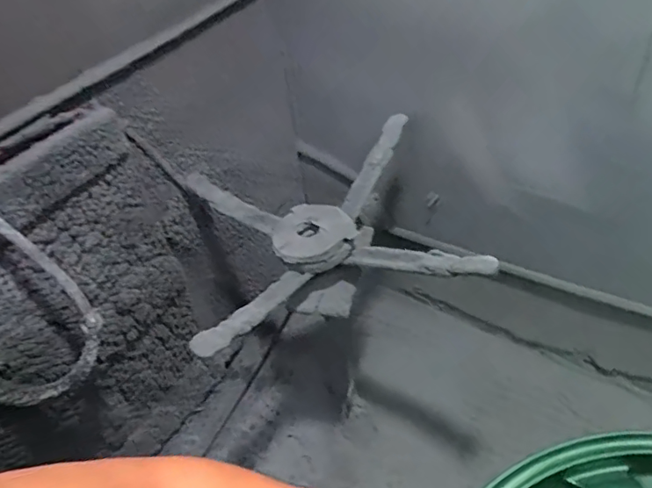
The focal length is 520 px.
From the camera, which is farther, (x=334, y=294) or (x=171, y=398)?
(x=171, y=398)

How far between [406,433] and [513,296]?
575 mm

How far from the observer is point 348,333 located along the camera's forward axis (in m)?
1.857

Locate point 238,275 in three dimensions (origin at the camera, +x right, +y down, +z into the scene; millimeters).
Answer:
(-273, 97, 1633)

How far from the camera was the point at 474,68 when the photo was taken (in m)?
1.372

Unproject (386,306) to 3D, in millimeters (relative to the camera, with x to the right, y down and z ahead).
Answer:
(208, 217, 1812)

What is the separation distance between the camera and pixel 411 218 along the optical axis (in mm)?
1605

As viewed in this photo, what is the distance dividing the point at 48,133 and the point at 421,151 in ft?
3.072

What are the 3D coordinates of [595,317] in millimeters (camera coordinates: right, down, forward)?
(844, 230, 1641)

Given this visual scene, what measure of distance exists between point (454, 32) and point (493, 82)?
0.169 metres

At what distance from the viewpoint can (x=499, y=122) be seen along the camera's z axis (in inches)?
57.40

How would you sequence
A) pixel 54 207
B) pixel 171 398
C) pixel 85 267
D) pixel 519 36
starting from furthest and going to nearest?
pixel 171 398, pixel 519 36, pixel 85 267, pixel 54 207

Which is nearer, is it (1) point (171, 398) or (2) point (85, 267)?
(2) point (85, 267)

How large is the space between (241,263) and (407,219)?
1.748 ft

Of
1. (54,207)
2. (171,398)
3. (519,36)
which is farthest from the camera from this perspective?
(171,398)

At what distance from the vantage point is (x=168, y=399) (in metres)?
1.460

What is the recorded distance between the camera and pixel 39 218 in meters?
0.947

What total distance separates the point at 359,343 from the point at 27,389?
1.131 metres

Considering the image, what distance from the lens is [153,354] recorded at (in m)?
1.343

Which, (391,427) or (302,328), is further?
(302,328)

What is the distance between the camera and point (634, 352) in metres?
1.602

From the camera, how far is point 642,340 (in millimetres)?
1589

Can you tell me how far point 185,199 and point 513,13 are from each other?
92.4cm
